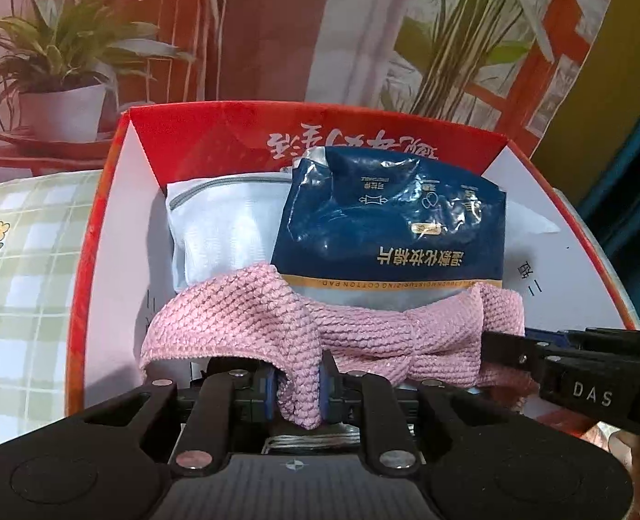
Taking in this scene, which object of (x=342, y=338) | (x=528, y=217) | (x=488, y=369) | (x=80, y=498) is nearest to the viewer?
(x=80, y=498)

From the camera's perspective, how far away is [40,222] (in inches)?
10.02

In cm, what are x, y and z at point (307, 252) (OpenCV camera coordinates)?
(-0.6, -0.4, 17.1)

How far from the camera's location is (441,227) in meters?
0.181

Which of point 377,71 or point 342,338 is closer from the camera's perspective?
point 342,338

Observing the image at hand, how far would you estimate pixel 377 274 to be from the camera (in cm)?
17.6

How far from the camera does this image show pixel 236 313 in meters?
0.124

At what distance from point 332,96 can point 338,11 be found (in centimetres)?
12.1

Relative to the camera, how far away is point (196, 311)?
119 mm

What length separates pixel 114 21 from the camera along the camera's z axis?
27.7 centimetres

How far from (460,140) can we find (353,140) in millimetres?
96

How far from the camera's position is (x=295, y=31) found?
1.103 feet

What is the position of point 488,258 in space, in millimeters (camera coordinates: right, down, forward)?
(106, -2, 196)

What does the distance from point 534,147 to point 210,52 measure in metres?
0.523

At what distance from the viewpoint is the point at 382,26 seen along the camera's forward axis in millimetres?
335

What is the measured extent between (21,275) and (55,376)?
0.111 metres

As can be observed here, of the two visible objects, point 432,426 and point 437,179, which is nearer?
point 432,426
